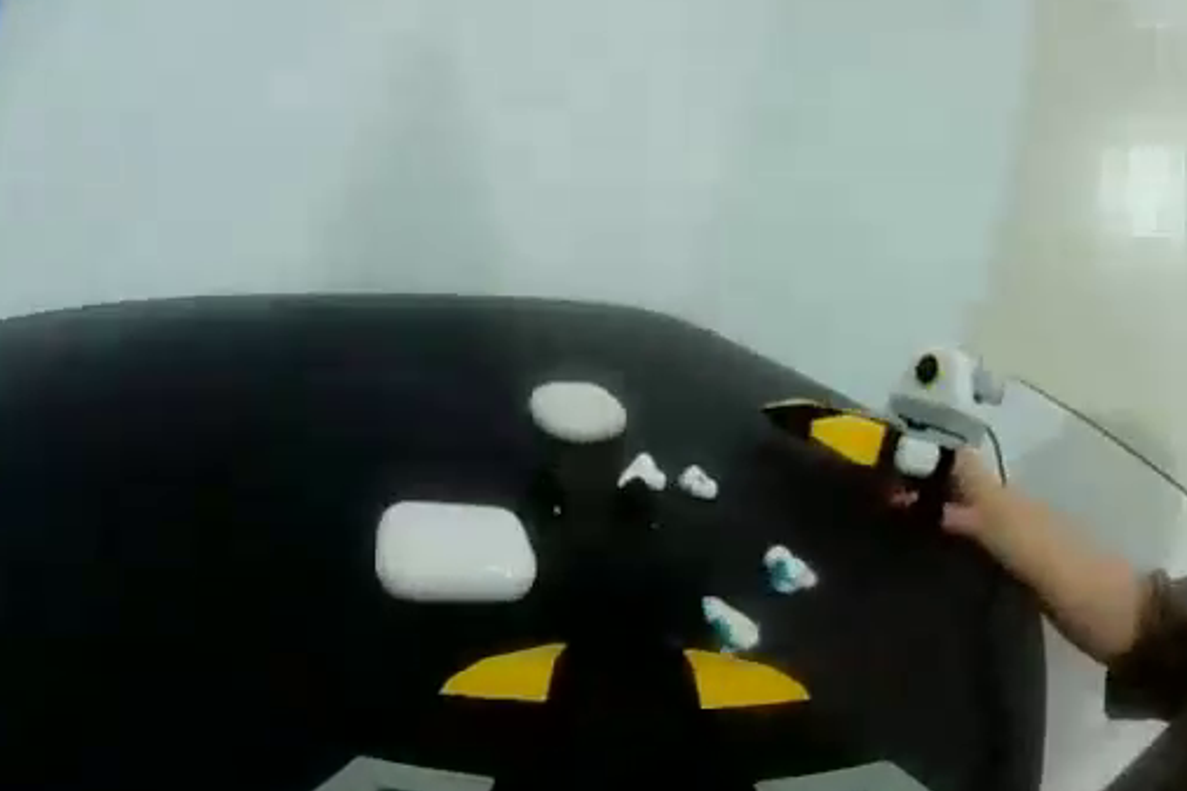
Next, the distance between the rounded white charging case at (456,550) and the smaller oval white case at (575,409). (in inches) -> 5.9in.
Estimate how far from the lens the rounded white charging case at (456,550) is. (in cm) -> 16.4cm.
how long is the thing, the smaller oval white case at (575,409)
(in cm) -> 6.2cm.
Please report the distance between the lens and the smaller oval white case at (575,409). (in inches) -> 11.8in.
